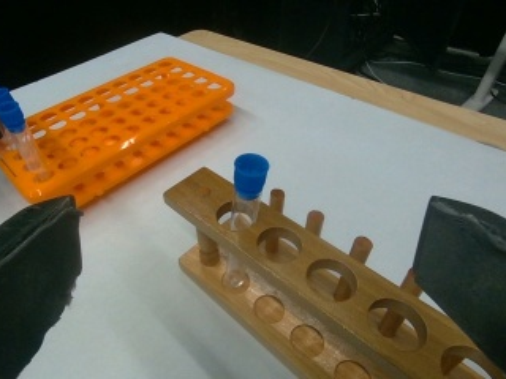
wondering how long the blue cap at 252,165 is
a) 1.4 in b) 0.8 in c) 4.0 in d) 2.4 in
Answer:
b
